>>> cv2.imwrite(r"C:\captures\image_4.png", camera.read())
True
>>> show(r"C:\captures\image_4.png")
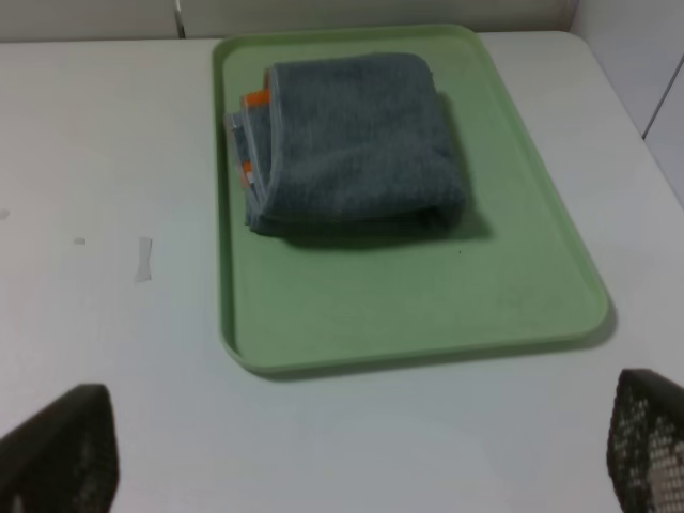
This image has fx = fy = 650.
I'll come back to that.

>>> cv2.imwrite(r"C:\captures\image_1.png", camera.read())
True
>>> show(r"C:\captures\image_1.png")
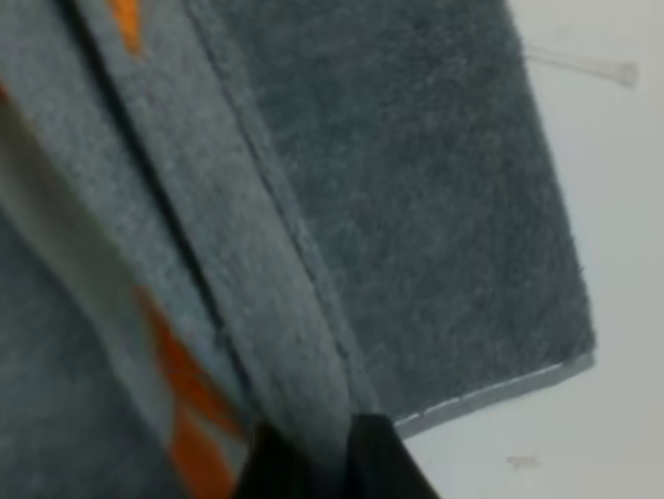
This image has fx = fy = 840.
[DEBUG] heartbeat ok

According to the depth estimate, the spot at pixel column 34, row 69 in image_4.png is 23 inches from the camera.
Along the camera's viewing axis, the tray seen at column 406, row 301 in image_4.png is 18 inches out.
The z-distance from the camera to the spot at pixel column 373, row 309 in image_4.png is 18 inches.
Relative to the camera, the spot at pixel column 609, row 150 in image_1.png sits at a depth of 9 inches.
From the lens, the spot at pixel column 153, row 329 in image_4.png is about 17 inches away.
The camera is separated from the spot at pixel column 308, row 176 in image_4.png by 18 inches.
